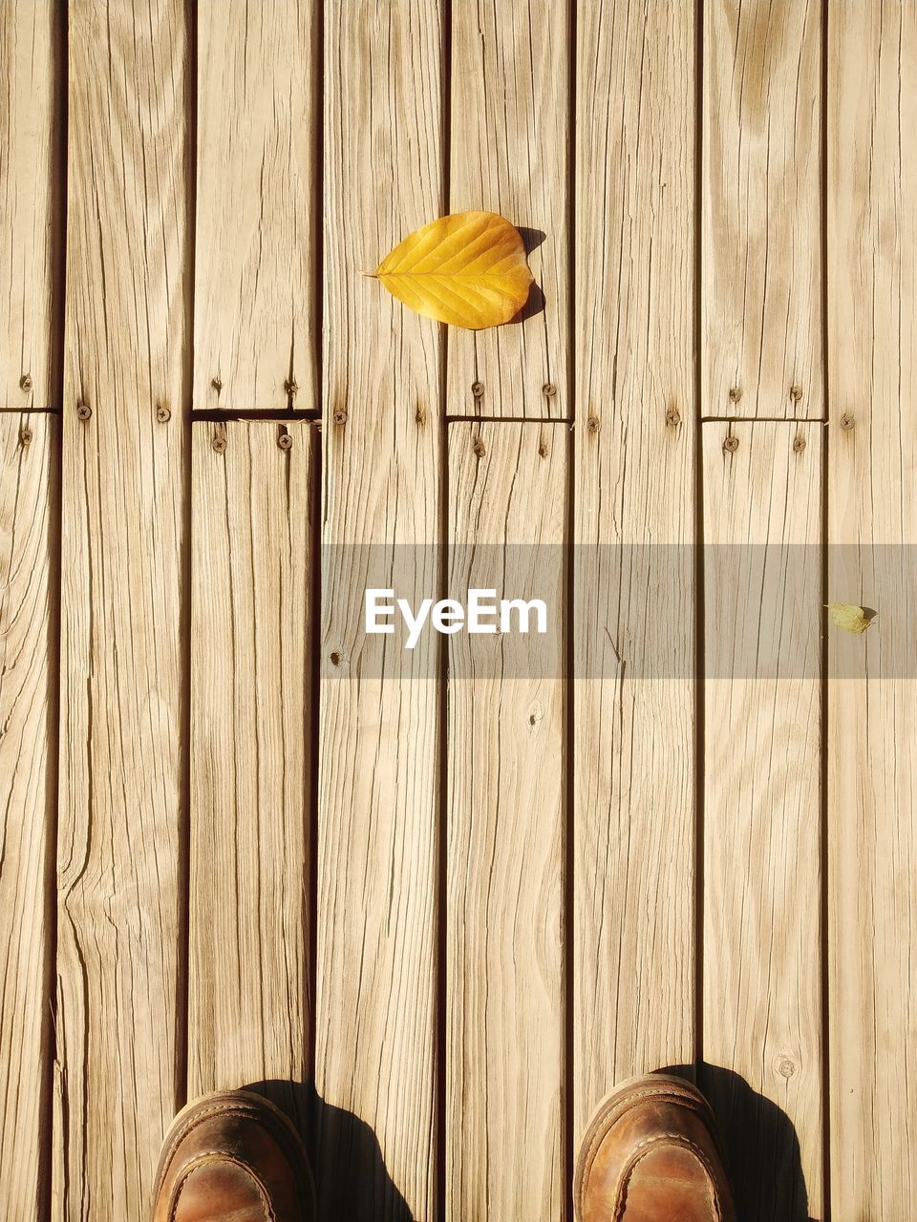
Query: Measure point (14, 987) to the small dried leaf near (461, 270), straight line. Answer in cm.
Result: 63.1 cm
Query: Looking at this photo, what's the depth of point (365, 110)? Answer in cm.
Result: 63.1 cm
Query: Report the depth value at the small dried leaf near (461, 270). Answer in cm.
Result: 61.7 cm
